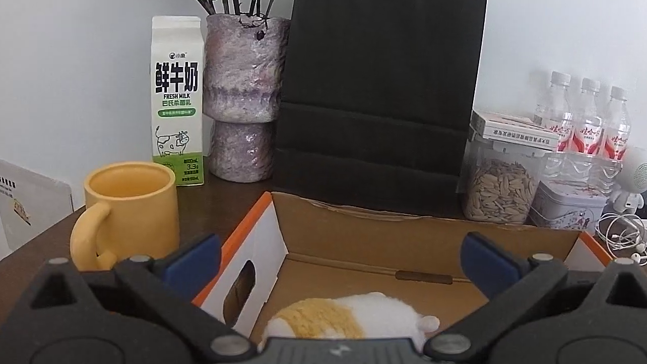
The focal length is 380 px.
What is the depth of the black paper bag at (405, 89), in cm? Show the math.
Physical span ≈ 24.9 cm
Edge pixels: (284, 74), (472, 98)
Span in pixels = √((472 − 284)² + (98 − 74)²) = 190 px
Depth = focal length × physical span / span in pixels = 380 × 24.9 / 190 = 49.8 cm
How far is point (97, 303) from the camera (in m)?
0.064
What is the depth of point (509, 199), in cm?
48.2
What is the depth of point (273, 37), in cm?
49.2
